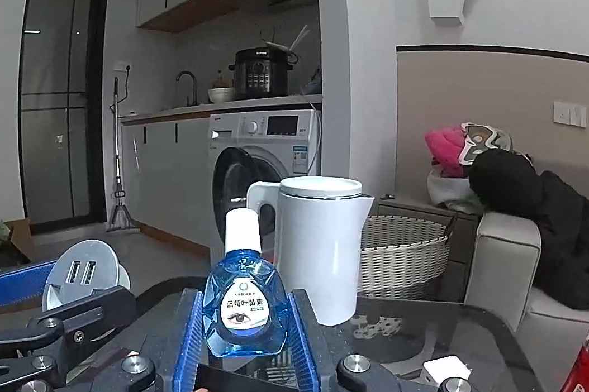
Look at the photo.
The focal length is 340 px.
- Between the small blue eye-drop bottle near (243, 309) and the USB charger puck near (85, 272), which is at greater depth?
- The USB charger puck.
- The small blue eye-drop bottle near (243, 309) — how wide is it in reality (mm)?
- 27 millimetres.
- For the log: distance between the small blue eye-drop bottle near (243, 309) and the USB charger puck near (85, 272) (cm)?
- 10.4 centimetres.
